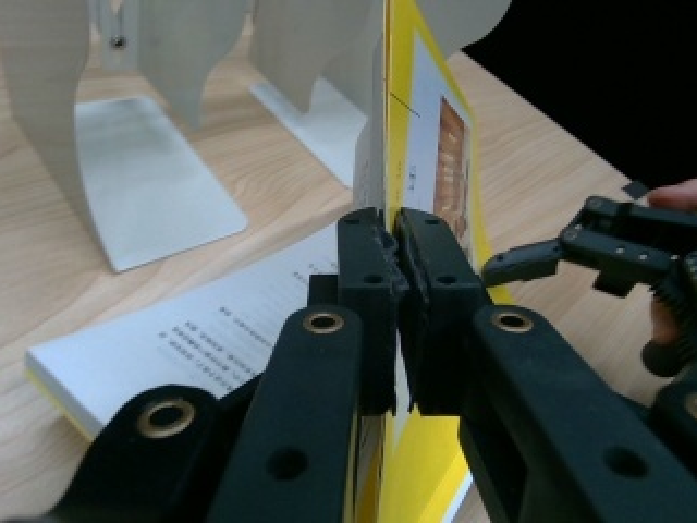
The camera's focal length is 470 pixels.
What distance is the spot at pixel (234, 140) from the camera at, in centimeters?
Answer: 34.0 centimeters
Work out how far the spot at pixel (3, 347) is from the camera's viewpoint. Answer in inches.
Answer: 7.9 inches
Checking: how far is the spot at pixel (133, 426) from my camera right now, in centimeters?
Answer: 5.8 centimeters
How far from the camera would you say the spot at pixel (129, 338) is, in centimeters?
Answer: 20.9 centimeters
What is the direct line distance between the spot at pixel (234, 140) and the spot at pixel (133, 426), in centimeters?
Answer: 30.7 centimeters
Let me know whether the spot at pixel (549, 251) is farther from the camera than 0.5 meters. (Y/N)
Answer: N
